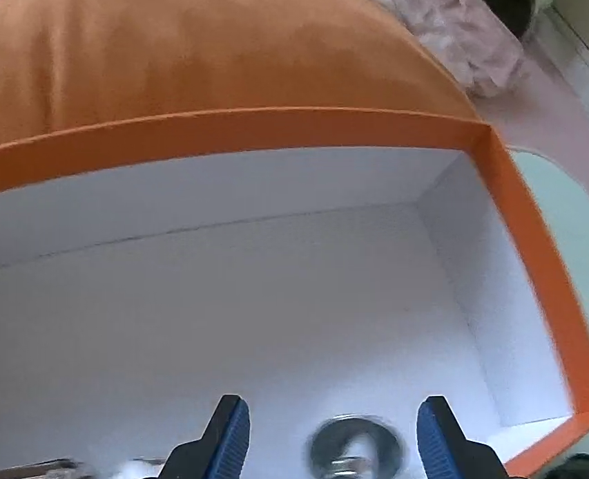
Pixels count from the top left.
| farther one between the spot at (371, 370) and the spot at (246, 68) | the spot at (246, 68) |
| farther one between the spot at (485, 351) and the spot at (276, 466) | the spot at (485, 351) |
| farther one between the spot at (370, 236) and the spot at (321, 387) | the spot at (370, 236) |
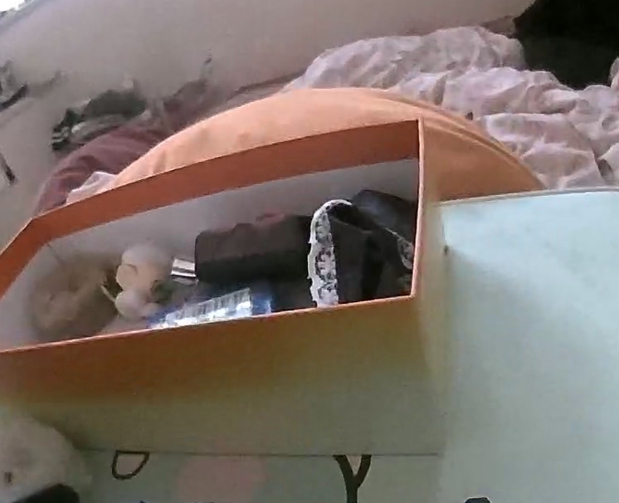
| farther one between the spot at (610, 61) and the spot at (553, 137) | the spot at (610, 61) |
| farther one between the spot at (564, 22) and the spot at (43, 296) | the spot at (564, 22) |
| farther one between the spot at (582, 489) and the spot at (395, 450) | the spot at (395, 450) |
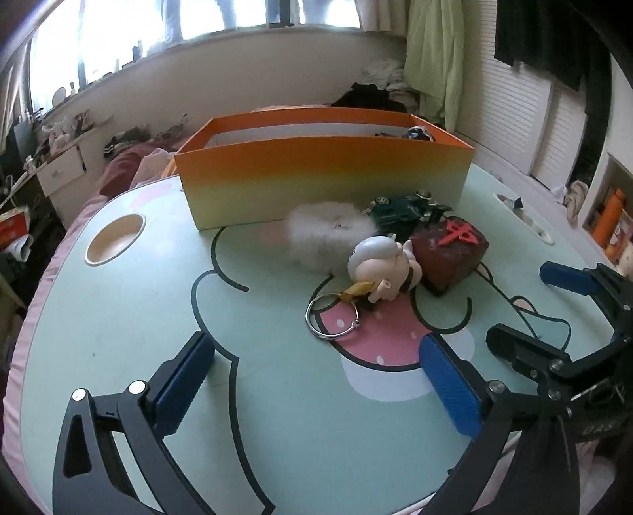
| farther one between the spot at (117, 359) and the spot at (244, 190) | the spot at (244, 190) |
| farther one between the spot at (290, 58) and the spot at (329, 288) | the spot at (290, 58) |
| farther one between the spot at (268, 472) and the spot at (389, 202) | the spot at (389, 202) |
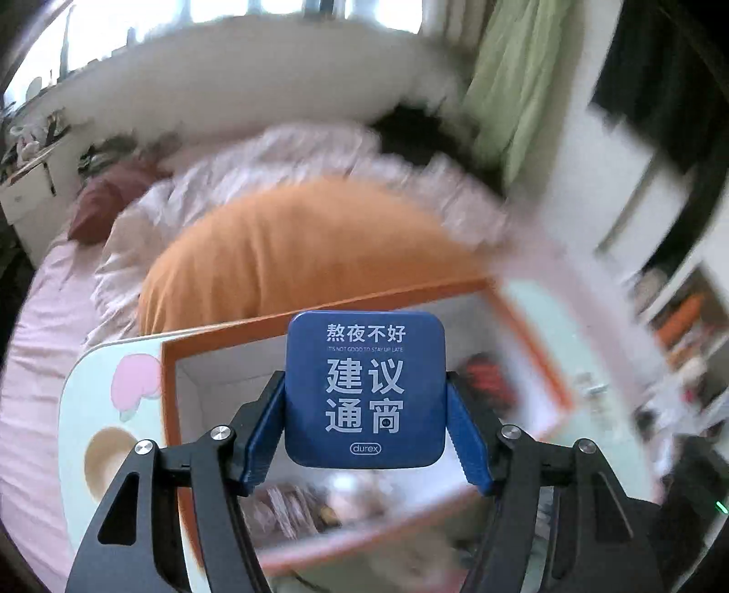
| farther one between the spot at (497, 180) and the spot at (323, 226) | the spot at (497, 180) |
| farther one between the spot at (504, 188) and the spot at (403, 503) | the spot at (504, 188) |
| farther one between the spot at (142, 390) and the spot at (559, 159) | the spot at (559, 159) |
